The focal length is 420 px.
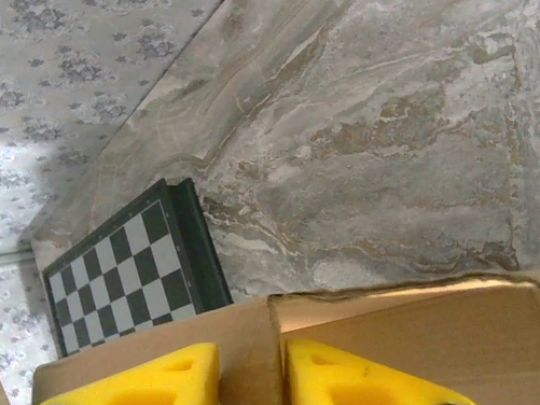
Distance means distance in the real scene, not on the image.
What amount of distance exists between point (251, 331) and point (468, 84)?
283mm

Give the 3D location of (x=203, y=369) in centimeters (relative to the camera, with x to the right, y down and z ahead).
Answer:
(-1.2, 3.0, 7.6)

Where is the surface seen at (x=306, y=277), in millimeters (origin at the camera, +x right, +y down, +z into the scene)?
(34, 71, 400)

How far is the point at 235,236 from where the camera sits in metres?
0.45

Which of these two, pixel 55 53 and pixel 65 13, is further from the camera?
pixel 55 53

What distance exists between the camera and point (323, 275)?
0.39m

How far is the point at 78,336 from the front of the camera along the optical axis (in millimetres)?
605

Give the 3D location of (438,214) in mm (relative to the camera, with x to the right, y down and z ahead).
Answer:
(127, 9, 324)

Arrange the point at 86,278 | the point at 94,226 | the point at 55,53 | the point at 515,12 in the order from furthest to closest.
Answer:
1. the point at 94,226
2. the point at 86,278
3. the point at 55,53
4. the point at 515,12

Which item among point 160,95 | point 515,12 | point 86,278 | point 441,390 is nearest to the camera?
point 441,390

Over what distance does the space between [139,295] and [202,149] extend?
0.632 feet

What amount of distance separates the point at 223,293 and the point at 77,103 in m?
0.29

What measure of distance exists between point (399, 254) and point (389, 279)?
2.3 centimetres

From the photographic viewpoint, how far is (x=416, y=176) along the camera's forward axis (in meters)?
0.33

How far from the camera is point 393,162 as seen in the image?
0.34 meters

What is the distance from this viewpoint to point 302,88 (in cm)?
39.0

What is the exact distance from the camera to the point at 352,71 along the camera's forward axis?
35.8 centimetres

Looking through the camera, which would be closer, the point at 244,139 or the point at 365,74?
the point at 365,74

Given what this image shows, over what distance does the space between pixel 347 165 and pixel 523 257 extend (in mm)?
147

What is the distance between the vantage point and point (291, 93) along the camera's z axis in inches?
15.68

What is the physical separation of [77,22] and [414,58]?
1.009 ft

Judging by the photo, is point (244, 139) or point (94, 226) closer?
point (244, 139)

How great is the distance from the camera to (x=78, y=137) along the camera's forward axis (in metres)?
0.56
